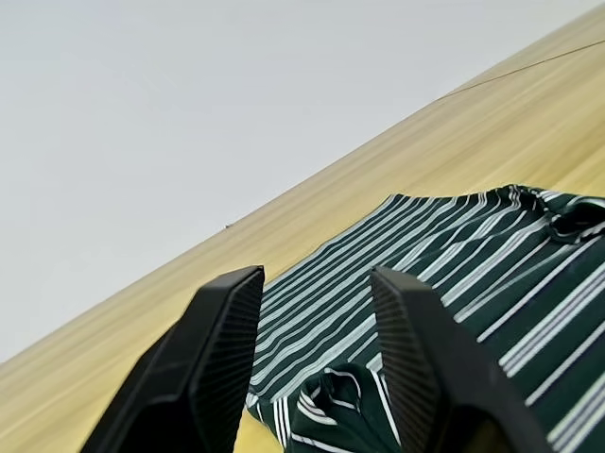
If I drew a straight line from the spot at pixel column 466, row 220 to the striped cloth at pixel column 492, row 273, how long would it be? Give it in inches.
3.6 inches
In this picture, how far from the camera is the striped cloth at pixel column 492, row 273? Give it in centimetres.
21.1 centimetres
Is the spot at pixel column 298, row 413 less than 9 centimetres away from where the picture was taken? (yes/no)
no
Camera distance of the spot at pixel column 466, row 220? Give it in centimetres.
28.8 centimetres
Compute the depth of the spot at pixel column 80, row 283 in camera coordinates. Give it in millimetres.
651 millimetres
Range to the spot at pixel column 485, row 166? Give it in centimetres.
38.2 centimetres
